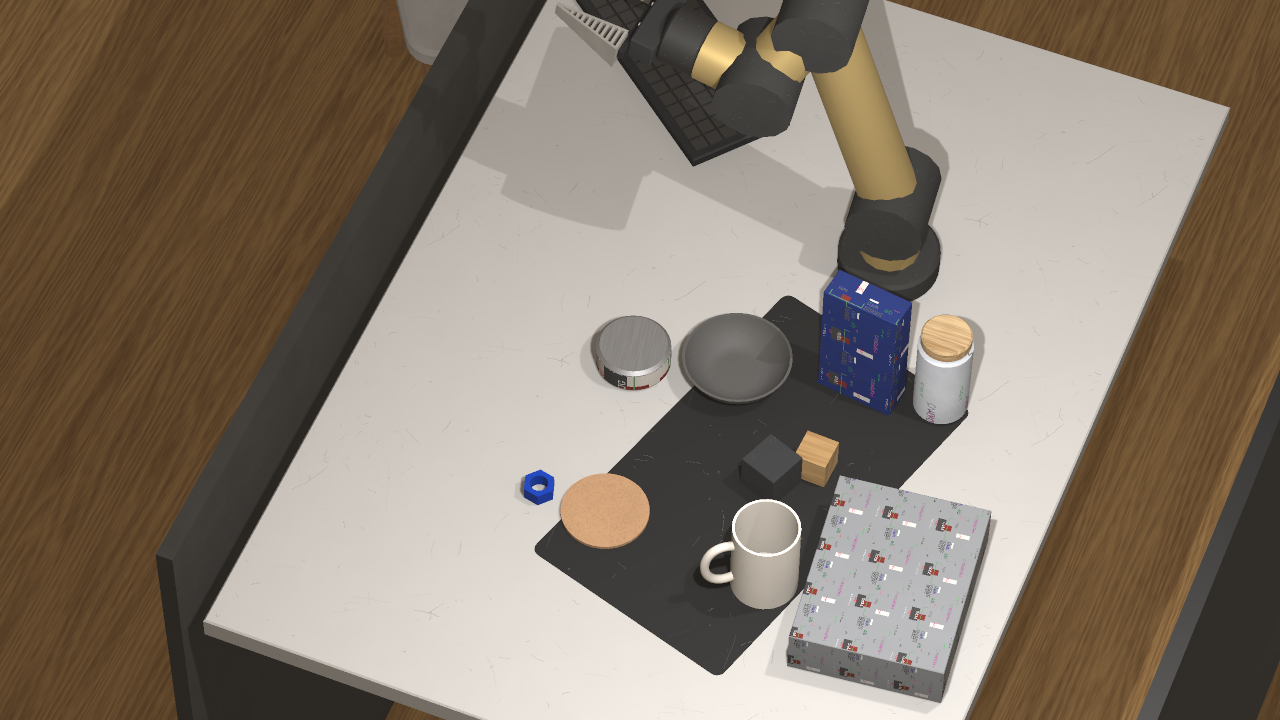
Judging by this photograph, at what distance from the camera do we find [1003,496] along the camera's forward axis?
5331 millimetres

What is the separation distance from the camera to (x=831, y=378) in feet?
17.71

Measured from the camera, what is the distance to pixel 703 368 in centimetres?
542.3

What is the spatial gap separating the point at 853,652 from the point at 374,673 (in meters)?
0.52

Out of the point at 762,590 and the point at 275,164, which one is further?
the point at 275,164

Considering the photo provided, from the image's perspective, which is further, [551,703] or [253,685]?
[253,685]

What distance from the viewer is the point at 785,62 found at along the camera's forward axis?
5.19 m

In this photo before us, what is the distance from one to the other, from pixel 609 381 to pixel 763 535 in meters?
0.29

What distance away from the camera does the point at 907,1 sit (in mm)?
6926

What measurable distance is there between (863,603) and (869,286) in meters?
0.36

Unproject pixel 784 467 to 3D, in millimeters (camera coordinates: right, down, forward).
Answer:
(159, 118, 5294)

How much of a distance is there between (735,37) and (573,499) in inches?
21.39

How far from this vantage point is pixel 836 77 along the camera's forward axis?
5.22m

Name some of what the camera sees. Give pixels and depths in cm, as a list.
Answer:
- can (633, 352): 540.2 cm
- coaster (605, 511): 531.1 cm

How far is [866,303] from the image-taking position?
5273 mm

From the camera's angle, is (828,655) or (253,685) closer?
(828,655)

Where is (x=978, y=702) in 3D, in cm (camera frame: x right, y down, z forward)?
(43.8, 44.3, 622.4)

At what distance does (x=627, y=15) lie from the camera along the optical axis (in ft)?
18.76
